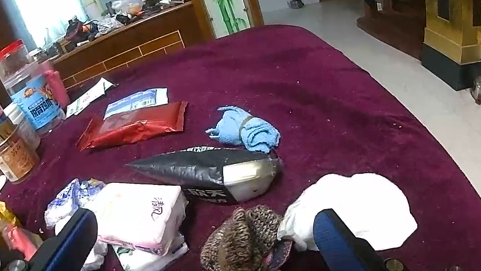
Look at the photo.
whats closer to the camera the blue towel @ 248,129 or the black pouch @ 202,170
The black pouch

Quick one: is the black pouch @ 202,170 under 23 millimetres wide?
No

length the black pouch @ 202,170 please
119 millimetres

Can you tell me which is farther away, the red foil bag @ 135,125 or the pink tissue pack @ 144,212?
The red foil bag

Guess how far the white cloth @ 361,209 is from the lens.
137 millimetres

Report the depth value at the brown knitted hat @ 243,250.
108 millimetres

